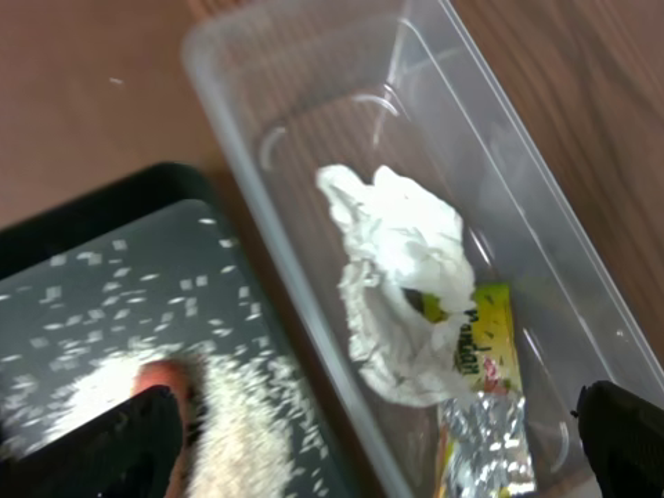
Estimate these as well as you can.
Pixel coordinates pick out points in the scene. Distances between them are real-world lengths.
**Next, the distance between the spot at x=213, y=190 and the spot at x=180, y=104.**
approximately 0.081 m

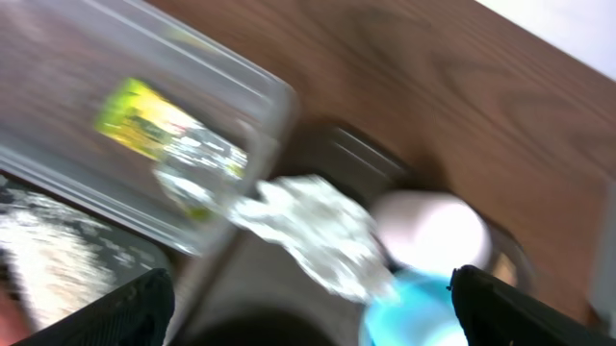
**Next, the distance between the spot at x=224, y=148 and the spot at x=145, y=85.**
approximately 0.096 m

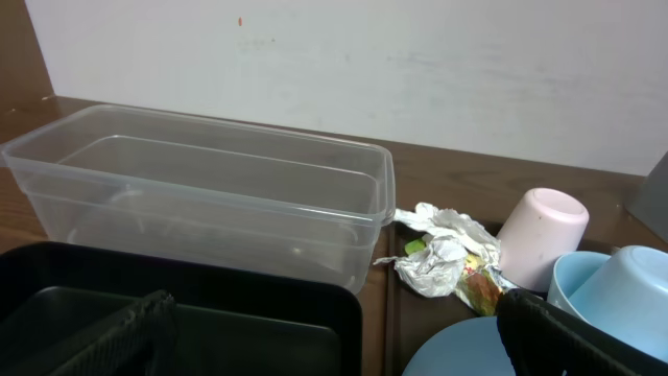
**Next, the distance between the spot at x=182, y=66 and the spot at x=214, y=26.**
approximately 0.090 m

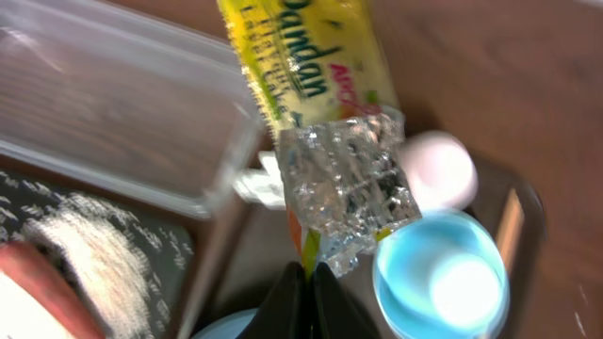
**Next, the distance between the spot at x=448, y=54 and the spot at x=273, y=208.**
approximately 0.269 m

